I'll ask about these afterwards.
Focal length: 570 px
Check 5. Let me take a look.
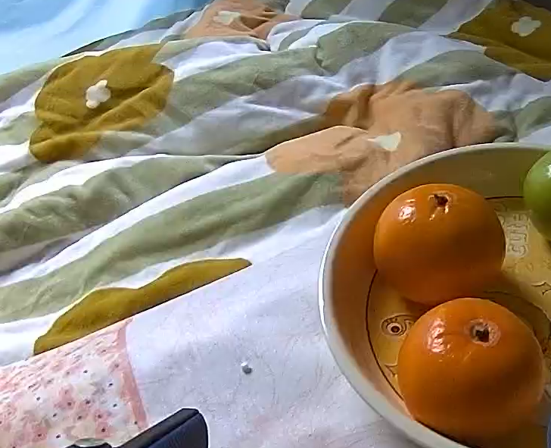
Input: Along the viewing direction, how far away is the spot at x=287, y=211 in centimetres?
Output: Its depth is about 61.5 cm.
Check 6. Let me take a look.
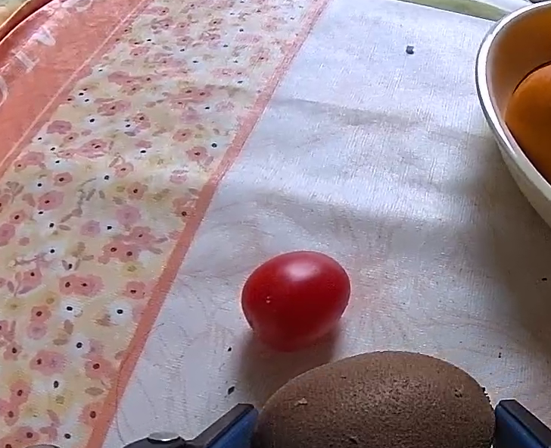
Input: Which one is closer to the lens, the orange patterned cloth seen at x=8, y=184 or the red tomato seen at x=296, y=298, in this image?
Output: The red tomato, I think.
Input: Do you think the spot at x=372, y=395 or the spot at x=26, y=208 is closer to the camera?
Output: The spot at x=372, y=395 sits closer.
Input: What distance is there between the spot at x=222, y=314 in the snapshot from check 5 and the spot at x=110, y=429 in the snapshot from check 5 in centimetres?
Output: Roughly 8.5 cm.
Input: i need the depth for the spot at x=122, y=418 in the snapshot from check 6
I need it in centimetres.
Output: Around 17.3 cm.
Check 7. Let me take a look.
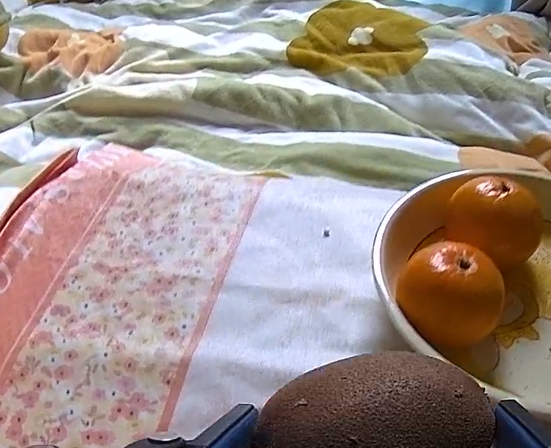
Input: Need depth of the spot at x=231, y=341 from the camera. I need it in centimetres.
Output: Looks like 31.2 cm.
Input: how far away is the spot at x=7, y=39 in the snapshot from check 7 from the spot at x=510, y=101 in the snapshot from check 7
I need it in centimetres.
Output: 96.0 cm
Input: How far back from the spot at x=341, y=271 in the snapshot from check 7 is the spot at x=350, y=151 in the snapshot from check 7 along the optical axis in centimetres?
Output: 40.7 cm more distance.
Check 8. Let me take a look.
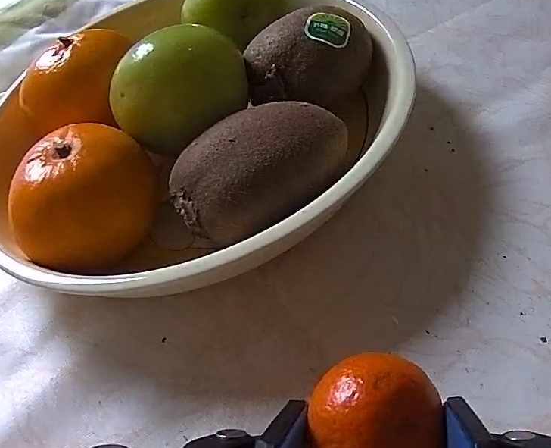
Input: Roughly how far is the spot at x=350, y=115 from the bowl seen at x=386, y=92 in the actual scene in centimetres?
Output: Best guess: 1.8 cm.
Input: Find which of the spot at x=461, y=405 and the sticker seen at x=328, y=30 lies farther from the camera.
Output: That's the sticker seen at x=328, y=30.
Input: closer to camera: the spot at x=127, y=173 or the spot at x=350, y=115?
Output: The spot at x=127, y=173 is nearer.
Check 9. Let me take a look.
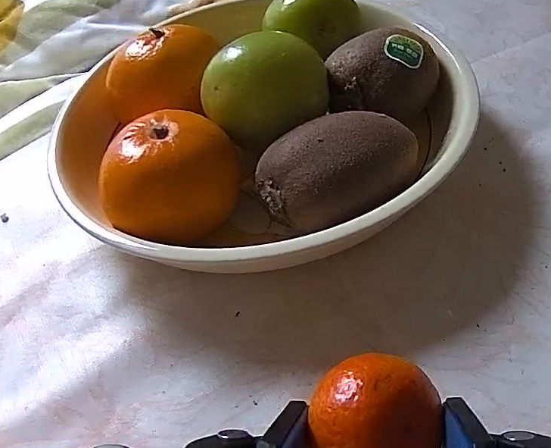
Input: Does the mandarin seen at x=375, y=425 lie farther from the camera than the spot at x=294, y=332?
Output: no
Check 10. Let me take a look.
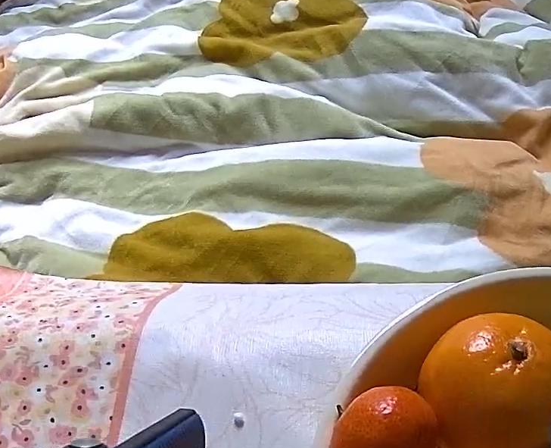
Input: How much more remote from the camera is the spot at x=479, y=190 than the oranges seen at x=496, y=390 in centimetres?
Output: The gap is 37.1 cm.
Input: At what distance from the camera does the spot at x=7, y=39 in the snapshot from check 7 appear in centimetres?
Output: The camera is 102.8 cm from the spot at x=7, y=39 in the snapshot from check 7.
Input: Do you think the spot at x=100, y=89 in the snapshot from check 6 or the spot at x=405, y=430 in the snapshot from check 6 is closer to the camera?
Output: That's the spot at x=405, y=430 in the snapshot from check 6.
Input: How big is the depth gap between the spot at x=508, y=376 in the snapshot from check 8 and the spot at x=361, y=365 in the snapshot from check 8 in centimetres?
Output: The gap is 2.9 cm.
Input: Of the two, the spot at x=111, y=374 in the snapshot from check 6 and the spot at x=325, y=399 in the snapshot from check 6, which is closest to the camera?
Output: That would be the spot at x=325, y=399 in the snapshot from check 6.
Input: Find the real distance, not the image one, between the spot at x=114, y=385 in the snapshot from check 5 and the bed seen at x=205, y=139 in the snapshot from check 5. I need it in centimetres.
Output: Roughly 51.2 cm.
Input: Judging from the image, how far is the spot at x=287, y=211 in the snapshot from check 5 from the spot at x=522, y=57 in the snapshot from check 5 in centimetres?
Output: It comes to 47.0 cm.
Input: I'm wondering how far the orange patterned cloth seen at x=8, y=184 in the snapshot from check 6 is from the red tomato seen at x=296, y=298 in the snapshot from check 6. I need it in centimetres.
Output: 15.7 cm or so.
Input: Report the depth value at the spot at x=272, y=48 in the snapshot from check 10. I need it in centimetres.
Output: The depth is 79.2 cm.
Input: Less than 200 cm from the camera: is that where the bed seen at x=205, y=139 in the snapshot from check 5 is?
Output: yes
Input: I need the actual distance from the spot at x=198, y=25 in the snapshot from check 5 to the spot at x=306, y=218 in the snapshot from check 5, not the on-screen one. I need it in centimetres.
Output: Close to 61.4 cm.
